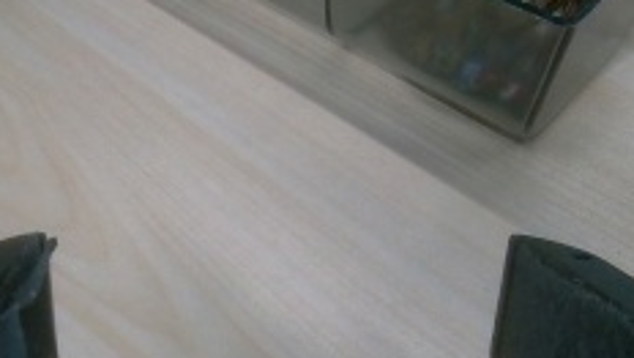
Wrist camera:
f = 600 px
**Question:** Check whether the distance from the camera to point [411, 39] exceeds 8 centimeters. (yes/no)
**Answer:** Yes.

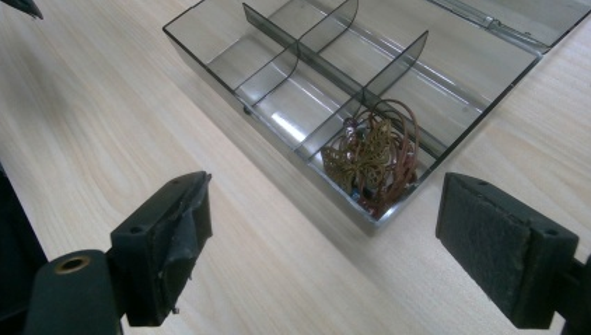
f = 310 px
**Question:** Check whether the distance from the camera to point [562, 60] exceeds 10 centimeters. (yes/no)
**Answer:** Yes.

